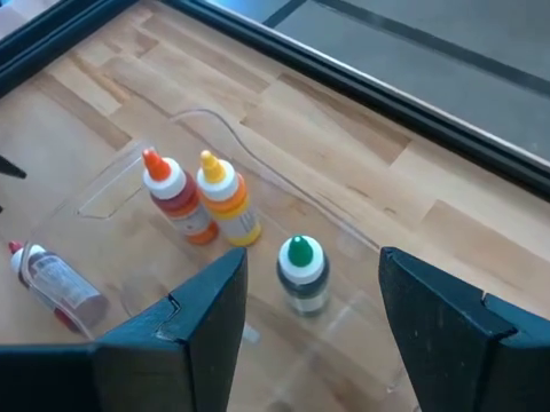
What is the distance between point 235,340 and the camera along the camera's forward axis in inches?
3.48

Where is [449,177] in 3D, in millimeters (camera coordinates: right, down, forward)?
(166, -27, 348)

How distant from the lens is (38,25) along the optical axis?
51.7cm

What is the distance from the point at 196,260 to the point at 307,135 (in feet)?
0.559

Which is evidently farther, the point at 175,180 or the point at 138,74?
the point at 138,74

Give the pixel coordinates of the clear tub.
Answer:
(123, 188)

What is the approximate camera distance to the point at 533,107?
4.582 ft

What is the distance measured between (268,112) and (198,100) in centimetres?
8.7

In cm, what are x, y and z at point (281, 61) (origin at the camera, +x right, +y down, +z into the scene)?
(0.8, -17.3, 44.4)

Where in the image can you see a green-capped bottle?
(303, 272)

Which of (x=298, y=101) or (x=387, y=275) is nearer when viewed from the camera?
(x=387, y=275)

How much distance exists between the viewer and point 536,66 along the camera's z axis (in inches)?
58.63

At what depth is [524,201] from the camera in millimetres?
326

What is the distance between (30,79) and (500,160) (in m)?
0.570

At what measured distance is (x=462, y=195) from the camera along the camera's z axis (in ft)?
1.108

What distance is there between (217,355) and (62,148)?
0.437m

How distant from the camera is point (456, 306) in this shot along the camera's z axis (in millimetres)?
69

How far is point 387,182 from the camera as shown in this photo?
354 mm

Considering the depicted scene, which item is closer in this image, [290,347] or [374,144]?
[290,347]

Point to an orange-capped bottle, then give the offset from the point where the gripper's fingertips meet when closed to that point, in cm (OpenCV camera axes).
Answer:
(175, 197), offset (-8.7, -2.5, 16.8)
